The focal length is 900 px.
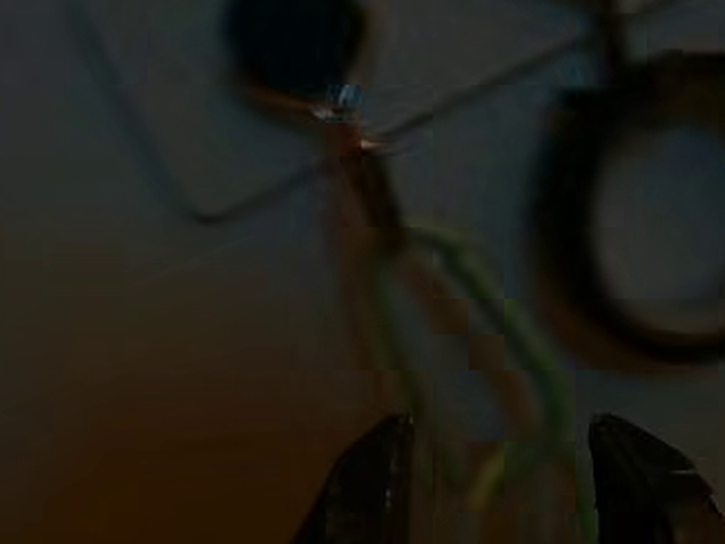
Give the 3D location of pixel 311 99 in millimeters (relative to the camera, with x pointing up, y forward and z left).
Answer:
(22, 120, 6)

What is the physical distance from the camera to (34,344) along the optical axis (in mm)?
122

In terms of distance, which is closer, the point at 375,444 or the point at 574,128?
the point at 375,444

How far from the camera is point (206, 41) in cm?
11.8

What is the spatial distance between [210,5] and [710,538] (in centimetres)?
8.7

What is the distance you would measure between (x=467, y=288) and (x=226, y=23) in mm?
47

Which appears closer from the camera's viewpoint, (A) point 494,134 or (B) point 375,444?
(B) point 375,444

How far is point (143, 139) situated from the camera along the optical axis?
120mm

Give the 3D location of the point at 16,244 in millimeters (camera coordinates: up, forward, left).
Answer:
(3, 120, 45)

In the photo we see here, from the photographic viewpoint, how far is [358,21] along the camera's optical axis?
0.119 meters

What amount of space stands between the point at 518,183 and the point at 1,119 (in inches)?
2.67

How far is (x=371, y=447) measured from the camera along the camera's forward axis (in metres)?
0.095

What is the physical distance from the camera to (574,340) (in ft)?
0.413

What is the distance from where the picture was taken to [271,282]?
123 mm

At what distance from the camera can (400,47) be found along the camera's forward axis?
0.120m

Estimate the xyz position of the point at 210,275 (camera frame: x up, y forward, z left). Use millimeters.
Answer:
(-1, 123, 20)

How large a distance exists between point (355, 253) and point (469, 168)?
0.019m

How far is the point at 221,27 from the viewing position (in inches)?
4.65

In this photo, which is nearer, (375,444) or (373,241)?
(375,444)

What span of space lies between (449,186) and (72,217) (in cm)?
5.0

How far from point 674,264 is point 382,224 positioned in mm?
42
